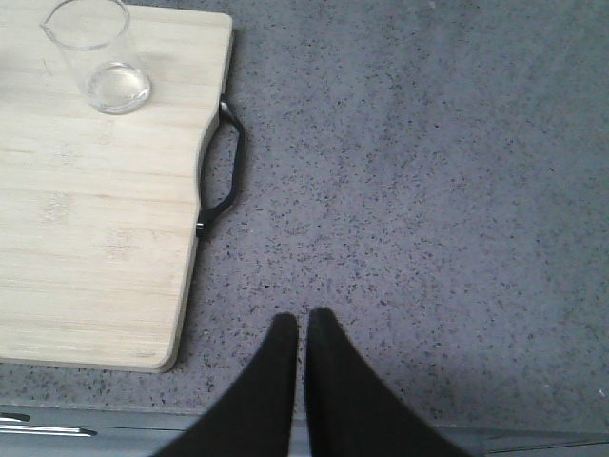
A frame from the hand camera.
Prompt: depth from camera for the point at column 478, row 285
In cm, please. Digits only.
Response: 29.9

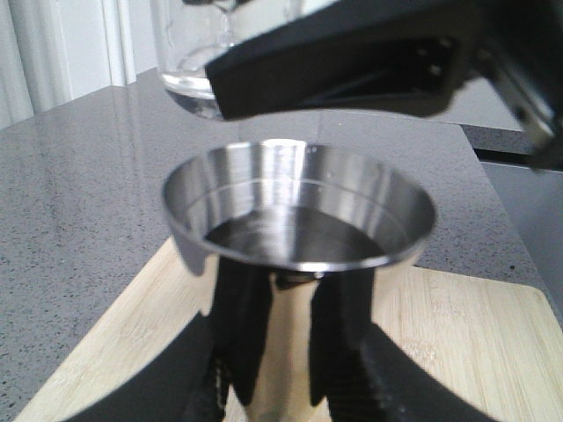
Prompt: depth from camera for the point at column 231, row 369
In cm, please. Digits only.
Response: 8.9

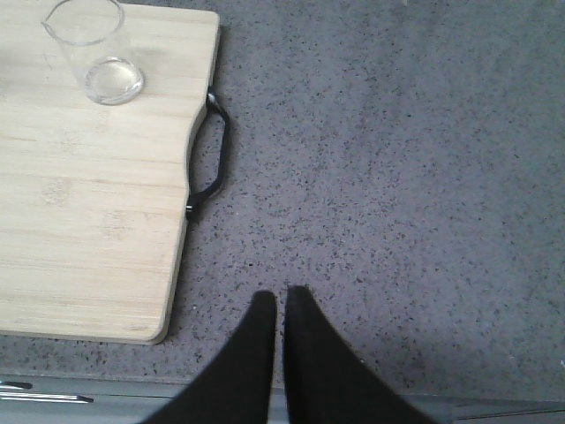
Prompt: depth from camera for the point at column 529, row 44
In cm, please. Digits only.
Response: 40.8

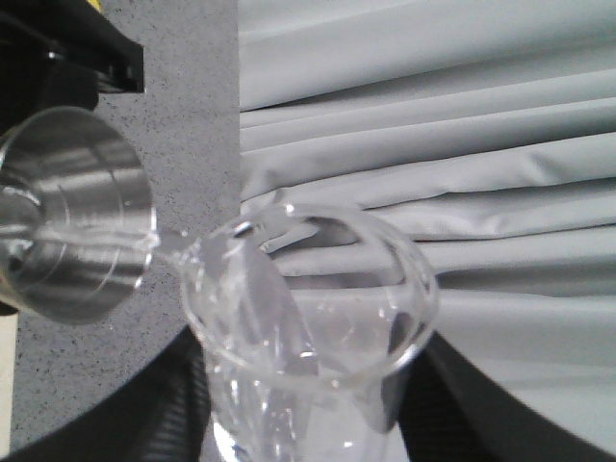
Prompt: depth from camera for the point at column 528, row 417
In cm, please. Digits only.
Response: 7.2

